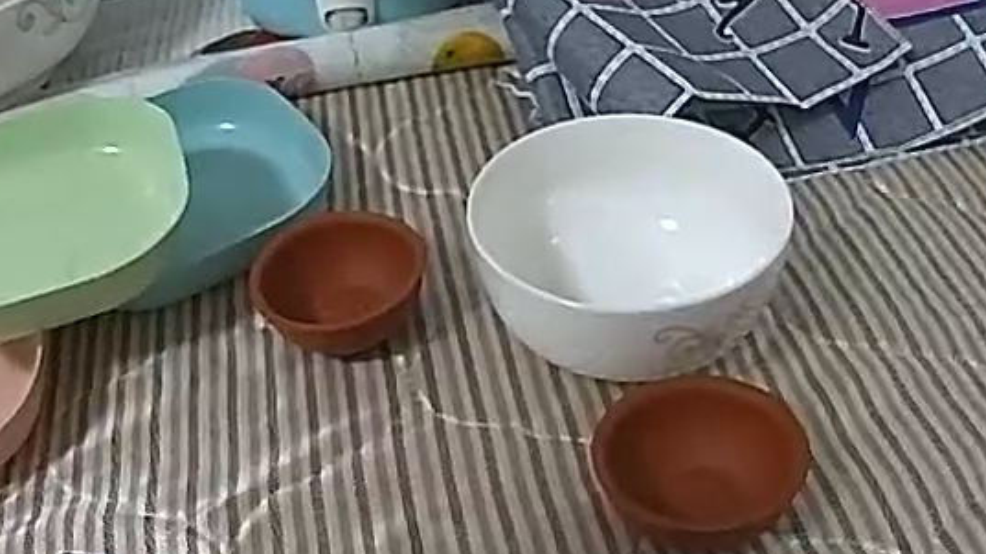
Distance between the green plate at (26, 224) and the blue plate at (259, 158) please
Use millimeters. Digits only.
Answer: 125
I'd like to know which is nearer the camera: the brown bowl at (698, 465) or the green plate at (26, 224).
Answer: brown bowl
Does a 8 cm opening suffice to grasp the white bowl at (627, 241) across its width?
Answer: No
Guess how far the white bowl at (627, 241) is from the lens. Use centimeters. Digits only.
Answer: 47
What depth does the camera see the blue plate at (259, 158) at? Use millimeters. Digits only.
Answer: 539
